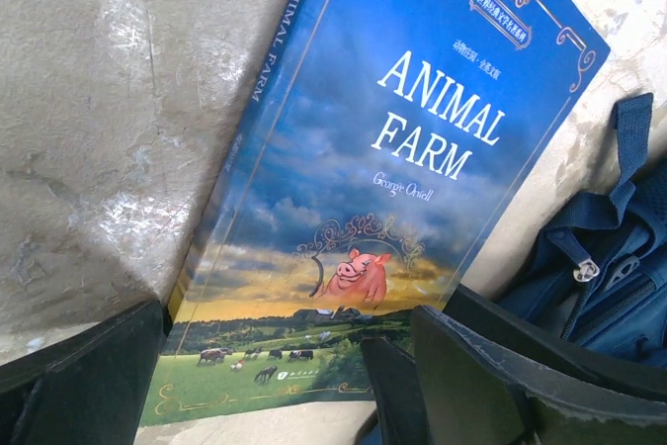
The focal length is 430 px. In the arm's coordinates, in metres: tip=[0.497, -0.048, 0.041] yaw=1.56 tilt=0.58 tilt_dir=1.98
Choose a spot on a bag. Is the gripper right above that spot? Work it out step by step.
Bag: pixel (615, 286)
Where the gripper would land: (267, 285)
Gap right in the picture ≈ 0.240 m
Gap up in the picture ≈ -0.081 m
Picture right, in the arm's axes = (cos(yaw), sin(yaw)) = (cos(1.56), sin(1.56)) = (0.011, 1.000)
Picture up, in the arm's axes = (-sin(yaw), cos(yaw)) = (-1.000, 0.011)
Move = gap right * picture right + gap up * picture up = 0.240 * (0.011, 1.000) + (-0.081) * (-1.000, 0.011) = (0.084, 0.239) m
New position = tip + move = (0.497, -0.048) + (0.084, 0.239) = (0.581, 0.191) m
Length of the move = sqrt(0.084^2 + 0.239^2) = 0.253 m
Lined up (within 0.02 m)? 0.253 >= 0.02, so no
